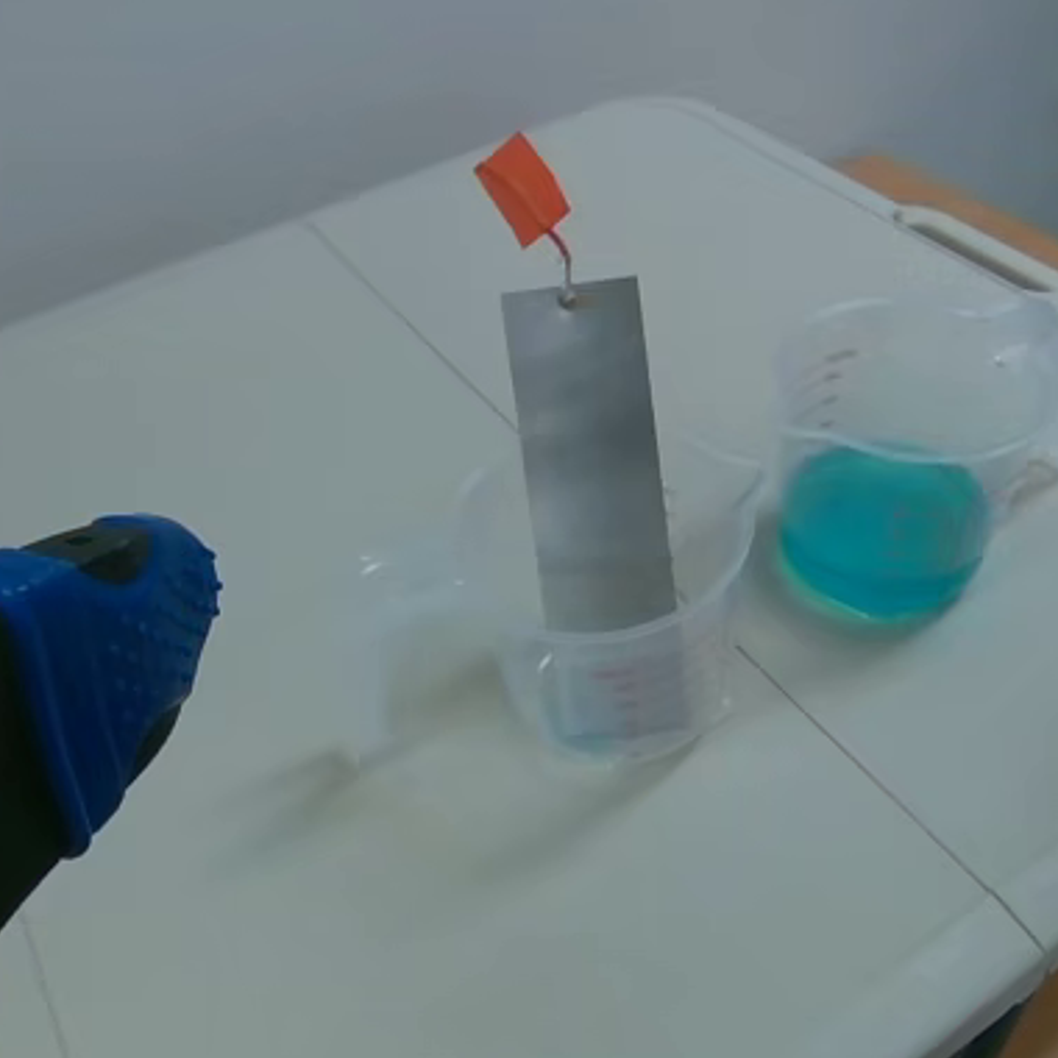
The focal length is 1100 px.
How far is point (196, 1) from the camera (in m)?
0.699
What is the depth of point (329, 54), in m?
0.768
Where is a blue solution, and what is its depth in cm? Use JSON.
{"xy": [881, 538], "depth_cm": 38.2}
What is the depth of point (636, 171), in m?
0.654
